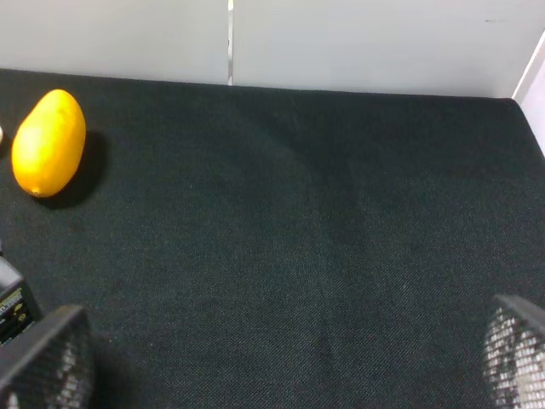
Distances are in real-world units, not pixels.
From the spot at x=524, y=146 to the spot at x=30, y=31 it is 59 cm.
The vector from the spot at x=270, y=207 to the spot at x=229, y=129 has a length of 13 cm.
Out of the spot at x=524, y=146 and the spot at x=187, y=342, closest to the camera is the spot at x=187, y=342.
